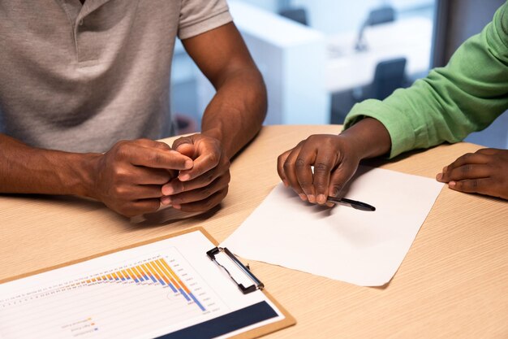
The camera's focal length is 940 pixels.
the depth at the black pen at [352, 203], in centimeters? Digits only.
119.4

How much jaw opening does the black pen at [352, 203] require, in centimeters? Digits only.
0.9

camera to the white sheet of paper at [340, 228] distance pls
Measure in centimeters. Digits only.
117.9

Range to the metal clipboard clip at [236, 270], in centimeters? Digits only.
109.5

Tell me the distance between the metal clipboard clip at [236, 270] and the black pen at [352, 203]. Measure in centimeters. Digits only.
19.2

